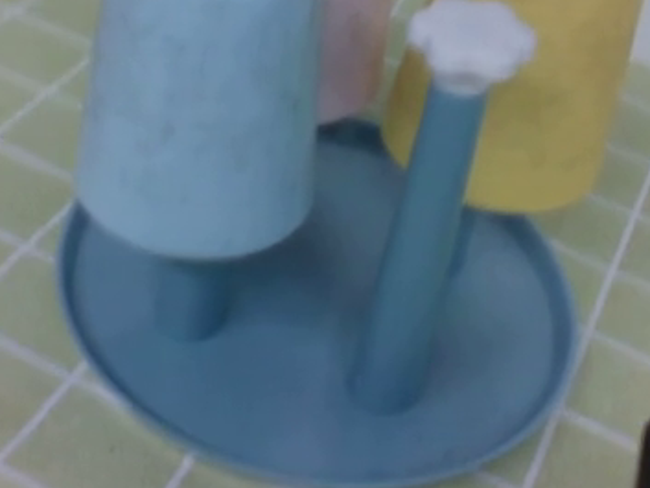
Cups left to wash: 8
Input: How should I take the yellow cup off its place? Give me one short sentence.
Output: Grip it gently around the sides and lift it straight up off its peg.
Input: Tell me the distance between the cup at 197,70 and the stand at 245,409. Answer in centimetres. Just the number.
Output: 12.8
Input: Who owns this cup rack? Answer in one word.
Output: Unknown
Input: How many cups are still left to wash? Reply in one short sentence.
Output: There are 8 cups left to wash.
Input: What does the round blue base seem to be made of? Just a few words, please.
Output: Most likely plastic
